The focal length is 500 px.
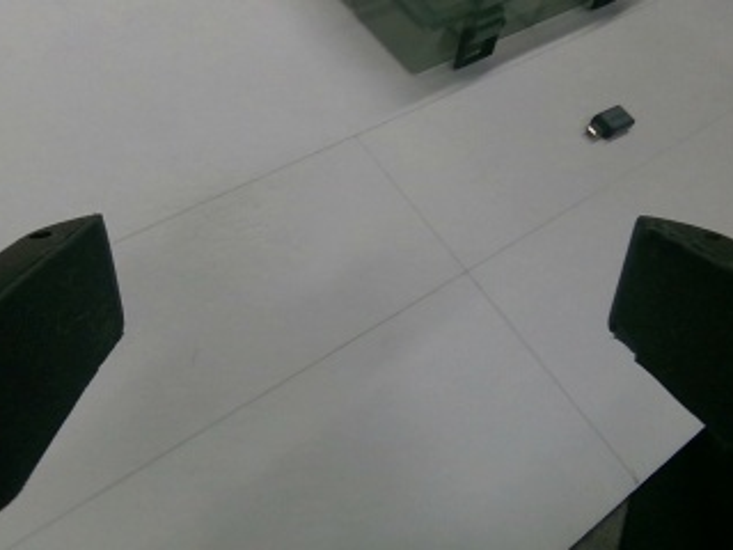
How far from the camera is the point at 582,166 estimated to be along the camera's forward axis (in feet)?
0.899

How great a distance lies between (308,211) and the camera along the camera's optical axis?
23.6 cm

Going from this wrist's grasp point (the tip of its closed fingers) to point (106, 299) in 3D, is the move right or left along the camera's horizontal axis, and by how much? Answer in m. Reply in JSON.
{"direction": "left", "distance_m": 0.042}

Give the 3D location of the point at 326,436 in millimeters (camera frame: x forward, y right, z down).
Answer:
(191, -16, 62)

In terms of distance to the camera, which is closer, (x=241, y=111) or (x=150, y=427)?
(x=150, y=427)

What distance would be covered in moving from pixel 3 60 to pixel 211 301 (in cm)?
18.5

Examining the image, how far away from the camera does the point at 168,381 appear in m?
0.190

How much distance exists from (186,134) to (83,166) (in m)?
0.052

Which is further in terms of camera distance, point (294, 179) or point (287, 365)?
point (294, 179)

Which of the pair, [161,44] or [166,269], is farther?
[161,44]

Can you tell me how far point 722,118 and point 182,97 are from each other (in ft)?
1.021

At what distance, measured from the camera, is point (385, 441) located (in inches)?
7.61

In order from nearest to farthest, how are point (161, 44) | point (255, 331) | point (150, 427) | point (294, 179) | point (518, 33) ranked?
point (150, 427) → point (255, 331) → point (294, 179) → point (161, 44) → point (518, 33)

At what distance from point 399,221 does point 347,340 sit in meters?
0.066

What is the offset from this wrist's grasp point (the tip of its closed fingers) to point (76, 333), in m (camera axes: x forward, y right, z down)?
(-0.034, -0.042, 0.014)

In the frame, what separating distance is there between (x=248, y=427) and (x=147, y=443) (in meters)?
0.037

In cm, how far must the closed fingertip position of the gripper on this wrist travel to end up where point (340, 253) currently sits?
12.1

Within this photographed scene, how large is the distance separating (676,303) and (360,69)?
0.243 metres

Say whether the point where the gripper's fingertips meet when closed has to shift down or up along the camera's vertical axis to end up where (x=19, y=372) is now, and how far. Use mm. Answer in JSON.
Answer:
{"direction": "down", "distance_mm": 17}

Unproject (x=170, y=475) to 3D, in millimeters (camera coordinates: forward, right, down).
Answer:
(175, -71, 73)

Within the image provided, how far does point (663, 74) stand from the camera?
0.317 m

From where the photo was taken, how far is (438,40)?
0.882 ft

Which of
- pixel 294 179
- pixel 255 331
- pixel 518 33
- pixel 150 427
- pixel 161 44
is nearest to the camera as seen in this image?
pixel 150 427

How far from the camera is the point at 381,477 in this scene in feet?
0.614

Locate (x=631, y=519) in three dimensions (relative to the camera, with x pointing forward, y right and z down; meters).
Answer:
(0.195, 0.100, 0.093)

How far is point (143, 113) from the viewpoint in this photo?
0.817 ft

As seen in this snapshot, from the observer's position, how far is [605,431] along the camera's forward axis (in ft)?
0.685
